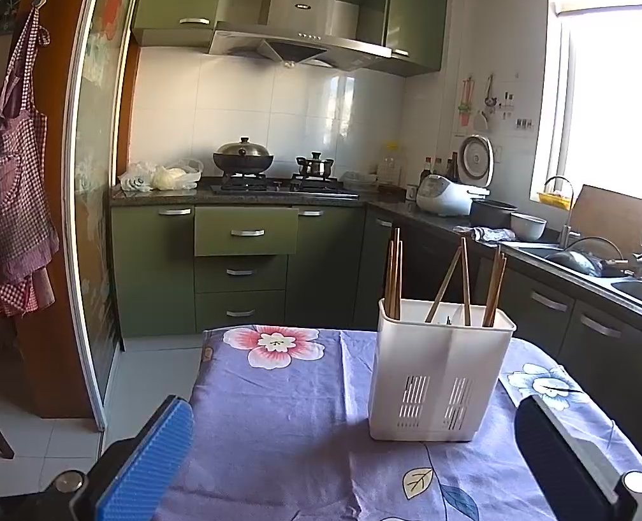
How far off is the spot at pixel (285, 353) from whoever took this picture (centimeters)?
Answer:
60 centimeters, roughly.
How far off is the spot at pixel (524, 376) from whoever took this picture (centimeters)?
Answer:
56 centimeters, roughly.
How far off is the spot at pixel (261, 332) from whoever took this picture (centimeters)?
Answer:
67 centimeters, roughly.
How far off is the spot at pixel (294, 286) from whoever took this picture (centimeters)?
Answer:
202 centimeters, roughly.
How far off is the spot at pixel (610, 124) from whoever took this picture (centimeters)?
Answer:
130 centimeters, roughly.
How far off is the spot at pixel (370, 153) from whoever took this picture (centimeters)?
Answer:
256 centimeters, roughly.
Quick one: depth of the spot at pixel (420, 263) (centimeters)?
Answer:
The depth is 156 centimeters.
